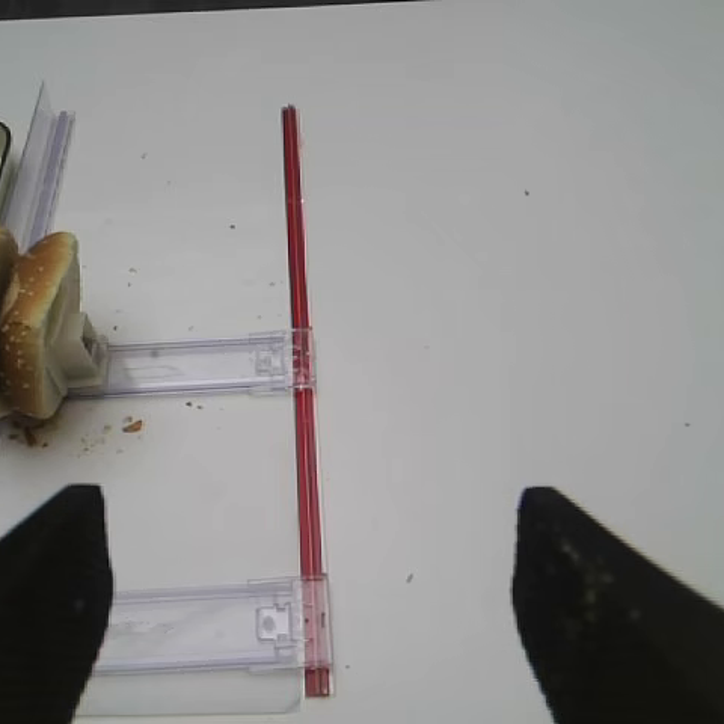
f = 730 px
how far till the fingertips are even with the red strip
(Unit: centimeters) Answer: 19.6 cm
